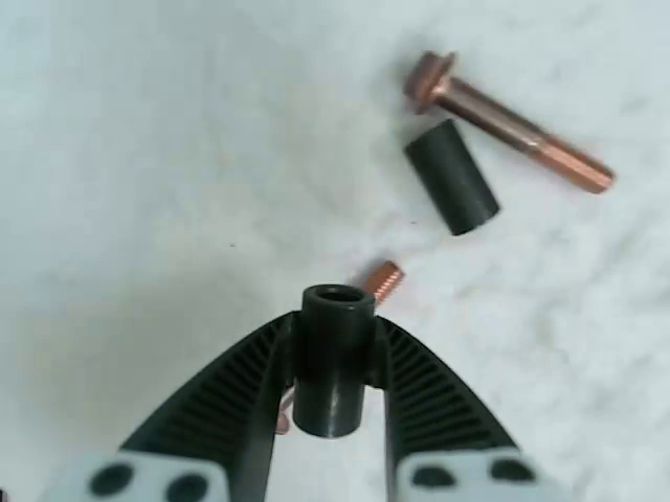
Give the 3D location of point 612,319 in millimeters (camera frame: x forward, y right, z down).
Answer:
(163, 92, 23)

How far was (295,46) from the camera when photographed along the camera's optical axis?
0.501 ft

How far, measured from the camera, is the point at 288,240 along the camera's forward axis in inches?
6.38

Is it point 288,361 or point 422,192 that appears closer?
point 288,361

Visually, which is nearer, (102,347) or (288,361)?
(288,361)

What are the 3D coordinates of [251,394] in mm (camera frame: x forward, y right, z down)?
(97, -19, 29)

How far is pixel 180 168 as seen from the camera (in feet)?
0.523

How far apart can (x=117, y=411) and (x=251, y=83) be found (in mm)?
126

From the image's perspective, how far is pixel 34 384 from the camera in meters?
0.172

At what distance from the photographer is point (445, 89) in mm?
143

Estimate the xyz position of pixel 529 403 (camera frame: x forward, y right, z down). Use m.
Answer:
(0.168, 0.065, 0.054)

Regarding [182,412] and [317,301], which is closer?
[182,412]

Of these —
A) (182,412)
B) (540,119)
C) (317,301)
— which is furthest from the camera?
(540,119)

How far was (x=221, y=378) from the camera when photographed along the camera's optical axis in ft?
0.332

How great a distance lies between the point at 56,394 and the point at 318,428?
110 mm

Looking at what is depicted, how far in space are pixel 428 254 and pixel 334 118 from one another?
5.5cm

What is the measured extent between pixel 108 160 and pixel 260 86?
5.7 cm

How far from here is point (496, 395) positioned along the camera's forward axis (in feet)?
0.552

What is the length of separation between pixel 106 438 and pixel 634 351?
0.192m

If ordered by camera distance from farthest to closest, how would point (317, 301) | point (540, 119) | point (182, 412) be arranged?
point (540, 119) > point (317, 301) > point (182, 412)

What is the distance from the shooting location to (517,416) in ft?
0.555

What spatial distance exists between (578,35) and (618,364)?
0.111 meters

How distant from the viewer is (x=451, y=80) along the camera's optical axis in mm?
143
